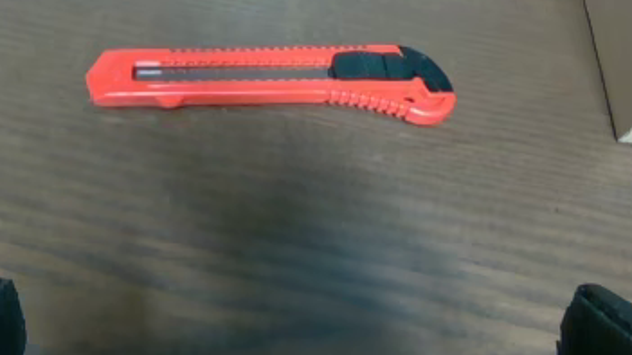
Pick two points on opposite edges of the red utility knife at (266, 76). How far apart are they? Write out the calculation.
True size ≈ 14.3 cm
Opposite edges: (95, 66), (450, 87)
Apparent size = √((450 − 95)² + (87 − 66)²) = 356 px
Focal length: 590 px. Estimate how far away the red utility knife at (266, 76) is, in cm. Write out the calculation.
Distance from the camera = focal length × true size / apparent size = 590 × 14.3 / 356 = 23.7 cm
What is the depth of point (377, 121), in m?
0.242
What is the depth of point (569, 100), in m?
0.263
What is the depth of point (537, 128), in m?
0.251
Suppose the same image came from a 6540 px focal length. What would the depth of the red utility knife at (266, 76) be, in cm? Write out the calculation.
Distance from the camera = focal length × true size / apparent size = 6540 × 14.3 / 356 = 262.7 cm
